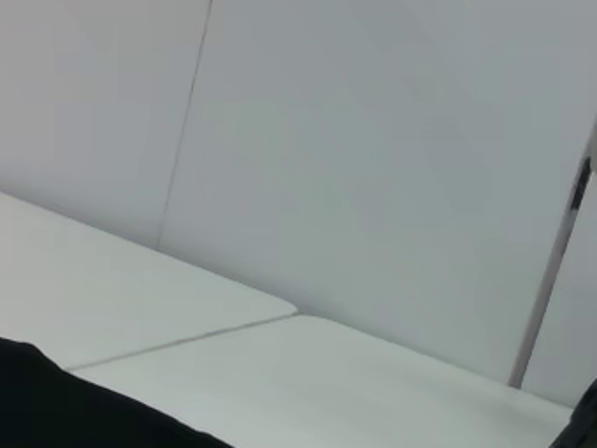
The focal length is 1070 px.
Which of the spot at <585, 113> and the spot at <237, 262> is at the greater distance from the camera?

The spot at <237, 262> is further away.

What is the Euclidean distance between the spot at <237, 262> and the spot at <109, 6>?

~11.3 inches

How far is it from the spot at <429, 310> over to the spot at <576, 208>?

The distance is about 6.1 inches.

does the camera sit more than 20 inches from the spot at <576, 208>
Return a boolean.

true

